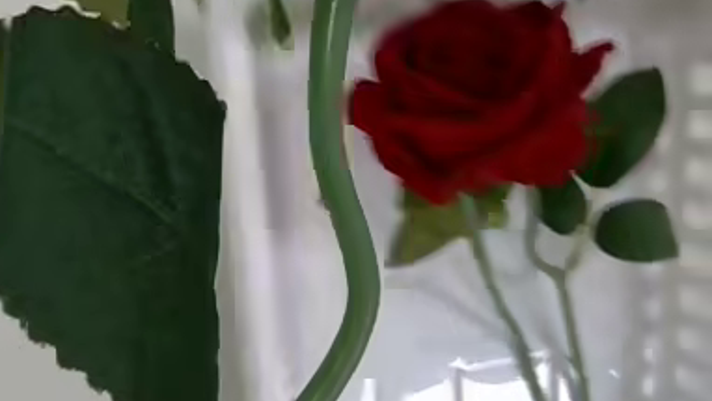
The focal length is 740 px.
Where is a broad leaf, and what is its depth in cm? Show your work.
Location: (632, 230)
Endpoints: (635, 200), (635, 262)
Apparent size = 262 - 200 = 62 px
Real size: about 3.6 cm
Depth = focal length * real size / apparent size = 740 * 3.6 / 62 = 43.0 cm
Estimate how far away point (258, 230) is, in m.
0.353
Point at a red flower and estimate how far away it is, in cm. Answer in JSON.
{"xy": [487, 71], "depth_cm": 33.6}
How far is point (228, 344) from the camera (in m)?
0.400
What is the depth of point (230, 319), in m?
0.396
